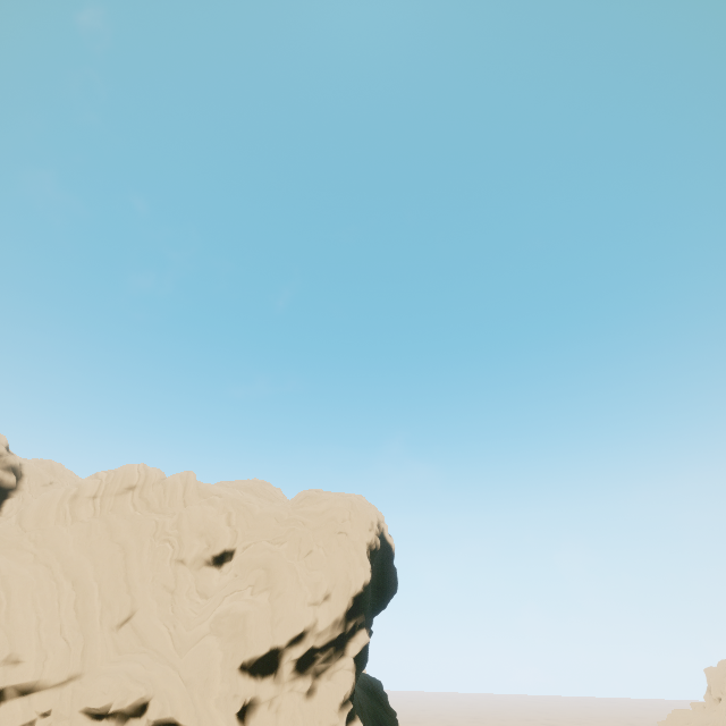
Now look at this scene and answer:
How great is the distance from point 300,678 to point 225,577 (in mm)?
9972

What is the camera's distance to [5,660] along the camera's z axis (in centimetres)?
2094

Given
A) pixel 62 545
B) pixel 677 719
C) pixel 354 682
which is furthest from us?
pixel 677 719

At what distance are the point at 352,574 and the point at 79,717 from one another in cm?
1802

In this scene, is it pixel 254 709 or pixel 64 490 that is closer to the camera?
pixel 254 709

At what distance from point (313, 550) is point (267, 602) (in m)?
5.60

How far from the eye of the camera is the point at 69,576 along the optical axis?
26.8 metres

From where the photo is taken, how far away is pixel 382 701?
52.5m

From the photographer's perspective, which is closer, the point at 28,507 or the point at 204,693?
the point at 204,693

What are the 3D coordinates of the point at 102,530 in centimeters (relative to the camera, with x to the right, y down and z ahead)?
(-2285, 1469, 3186)

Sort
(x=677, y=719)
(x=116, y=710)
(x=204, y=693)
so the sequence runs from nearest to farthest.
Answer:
(x=116, y=710)
(x=204, y=693)
(x=677, y=719)

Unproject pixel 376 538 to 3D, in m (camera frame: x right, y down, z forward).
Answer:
(1.28, 17.23, 35.69)

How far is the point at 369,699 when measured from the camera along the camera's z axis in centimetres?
4938

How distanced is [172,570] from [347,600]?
14891 mm

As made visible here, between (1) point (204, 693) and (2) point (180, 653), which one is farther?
(2) point (180, 653)

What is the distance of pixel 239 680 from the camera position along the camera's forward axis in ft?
77.9

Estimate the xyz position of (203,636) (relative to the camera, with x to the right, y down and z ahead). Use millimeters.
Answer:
(-11258, 19351, 25641)

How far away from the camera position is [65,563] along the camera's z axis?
90.9ft

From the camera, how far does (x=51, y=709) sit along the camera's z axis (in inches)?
812

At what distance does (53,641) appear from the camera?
22.9 meters

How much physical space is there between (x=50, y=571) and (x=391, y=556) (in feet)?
97.4

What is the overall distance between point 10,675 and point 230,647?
11.9 metres

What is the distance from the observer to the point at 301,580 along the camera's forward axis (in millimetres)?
28719
